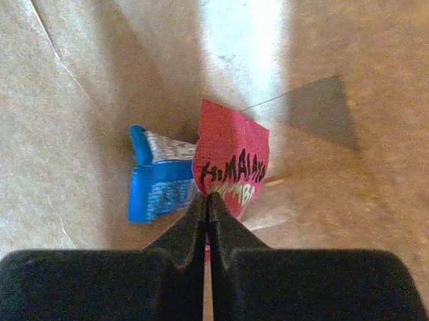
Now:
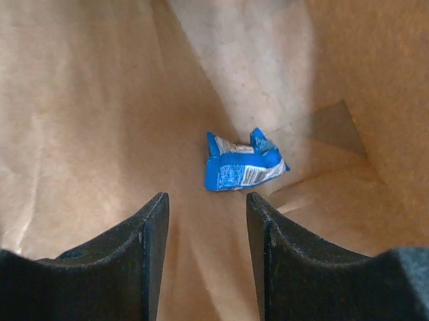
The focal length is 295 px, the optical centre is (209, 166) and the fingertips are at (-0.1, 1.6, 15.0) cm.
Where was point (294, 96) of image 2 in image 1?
[268, 64]
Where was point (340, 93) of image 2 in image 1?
[336, 65]
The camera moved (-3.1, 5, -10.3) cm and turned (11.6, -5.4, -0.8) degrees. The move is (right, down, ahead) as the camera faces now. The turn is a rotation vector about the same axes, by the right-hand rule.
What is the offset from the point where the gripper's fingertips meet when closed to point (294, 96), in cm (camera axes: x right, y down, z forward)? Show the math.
In image 1: (268, 64)
Lens distortion: small
Without the rotation = (268, 64) rotated by (-11.6, 5.4, 0.8) degrees = (295, 127)
Shift in y = 127 − 96 = 31 px
Pixels from centre = 127 − 166 = -39 px
Depth = (focal length × move down − pixels from centre × move ahead) ÷ shift = (295 × 5 − (-39) × (-10.3)) ÷ 31 = (1475 − 401.7) ÷ 31 = 1073.3 ÷ 31 = 34.6 cm
Right of the camera = (x − centre x) × depth ÷ focal length = (294 − 209) × 34.6 ÷ 295 = 10.0 cm
Down from the camera = (y − centre y) × depth ÷ focal length = (96 − 166) × 34.6 ÷ 295 = -8.2 cm
From the fingertips = (right, down, depth) − fingertips = (10.0, -8.2, 34.6) − (-0.1, 1.6, 15.0) = (10.1, -9.8, 19.6) cm
Between the fingers? no
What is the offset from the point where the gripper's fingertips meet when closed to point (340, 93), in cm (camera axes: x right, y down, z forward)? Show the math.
In image 1: (336, 65)
Lens distortion: small
Without the rotation = (336, 65) rotated by (-11.6, 5.4, 0.8) degrees = (364, 127)
Shift in y = 127 − 93 = 34 px
Pixels from centre = 127 − 166 = -39 px
Depth = (focal length × move down − pixels from centre × move ahead) ÷ shift = (295 × 5 − (-39) × (-10.3)) ÷ 34 = (1475 − 401.7) ÷ 34 = 1073.3 ÷ 34 = 31.6 cm
Right of the camera ≈ 14.2 cm
Down from the camera ≈ -7.9 cm
From the fingertips = (right, down, depth) − fingertips = (14.2, -7.9, 31.6) − (-0.1, 1.6, 15.0) = (14.3, -9.5, 16.6) cm
Between the fingers? no
